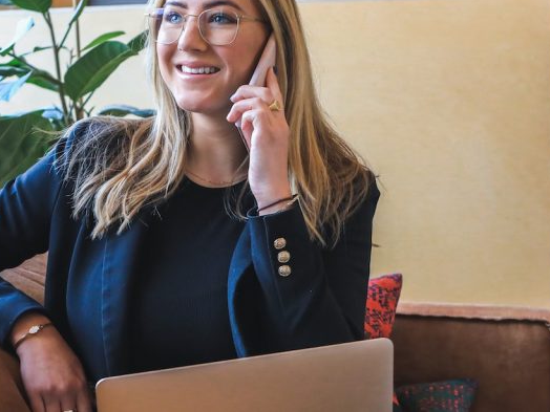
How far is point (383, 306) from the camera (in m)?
2.012
